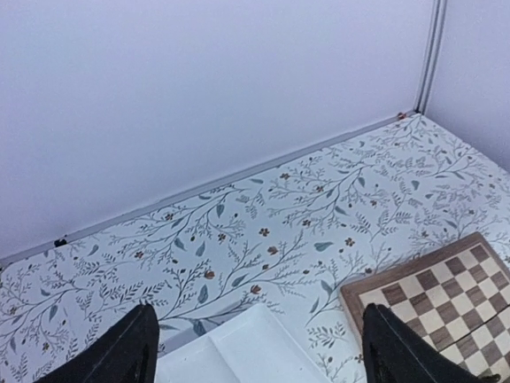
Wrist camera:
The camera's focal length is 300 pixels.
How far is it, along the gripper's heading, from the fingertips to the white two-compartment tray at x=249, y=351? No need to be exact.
0.14 m

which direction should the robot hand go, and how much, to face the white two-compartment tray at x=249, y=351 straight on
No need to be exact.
left by 0.01 m / down by 0.27 m

